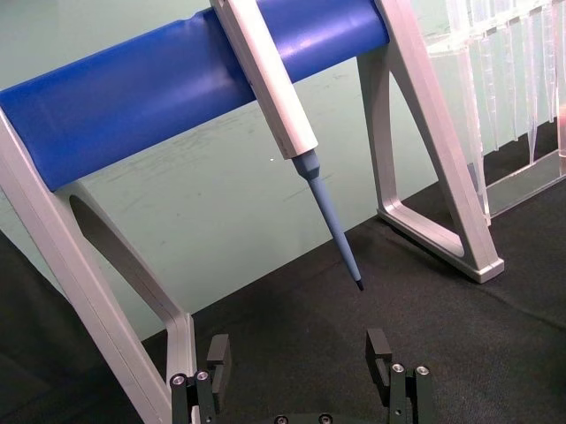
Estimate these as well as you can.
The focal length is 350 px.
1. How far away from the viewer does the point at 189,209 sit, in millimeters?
657 mm
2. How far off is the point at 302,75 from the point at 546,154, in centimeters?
34.9 cm
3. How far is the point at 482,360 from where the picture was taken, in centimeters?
23.3 cm
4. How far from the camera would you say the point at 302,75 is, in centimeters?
24.9 cm
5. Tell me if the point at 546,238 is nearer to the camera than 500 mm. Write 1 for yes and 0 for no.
1
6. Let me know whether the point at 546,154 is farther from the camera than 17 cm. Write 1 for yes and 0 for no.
1
